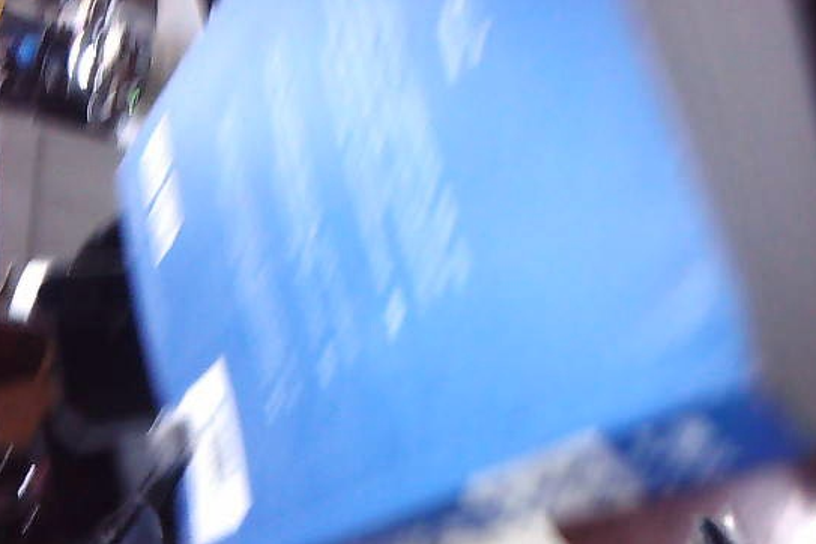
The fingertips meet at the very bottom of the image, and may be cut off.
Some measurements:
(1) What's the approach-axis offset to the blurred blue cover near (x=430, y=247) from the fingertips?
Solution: 3.0 in
